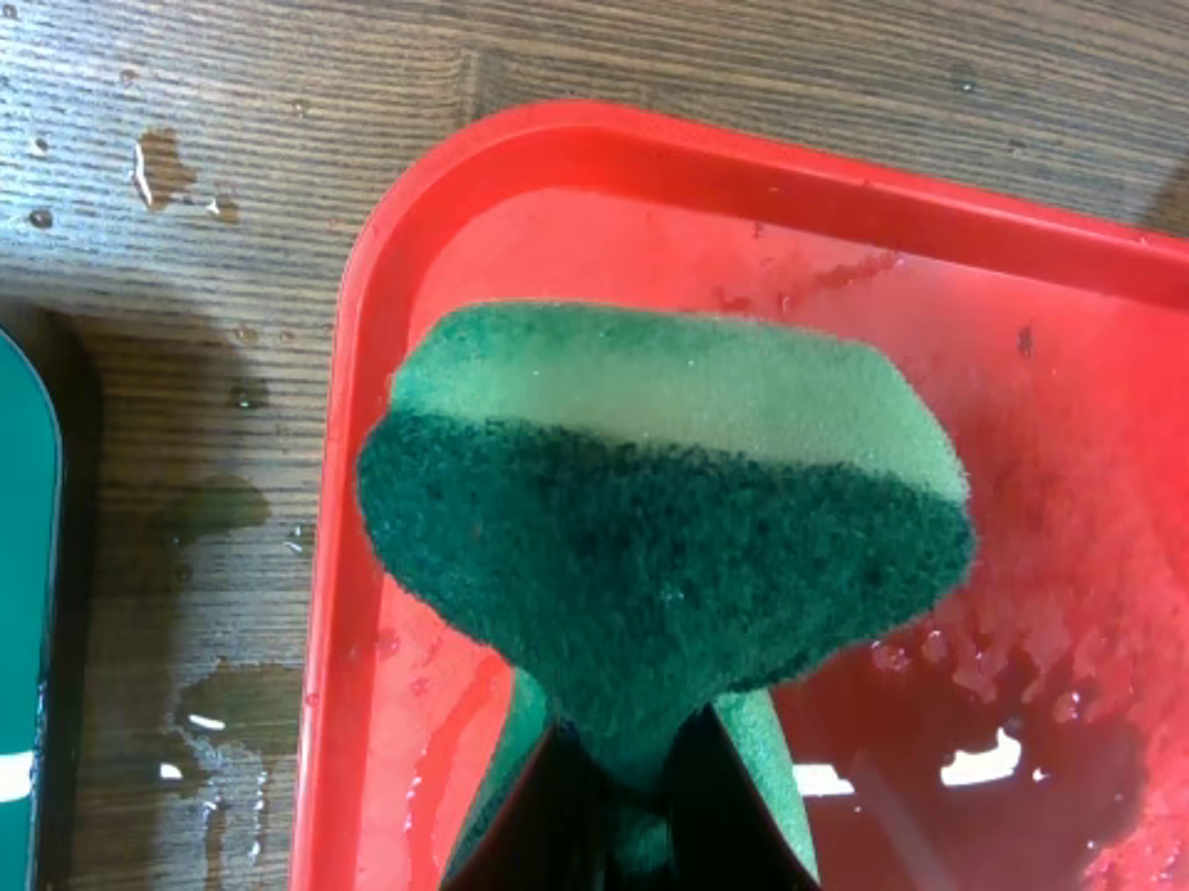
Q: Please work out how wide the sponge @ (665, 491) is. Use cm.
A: I'd put it at 4.7 centimeters.
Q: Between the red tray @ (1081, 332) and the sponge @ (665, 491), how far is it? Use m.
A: approx 0.188 meters
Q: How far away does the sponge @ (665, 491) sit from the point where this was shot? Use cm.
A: About 6.8 centimeters.
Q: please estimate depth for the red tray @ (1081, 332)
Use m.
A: The red tray @ (1081, 332) sits about 0.214 meters away.
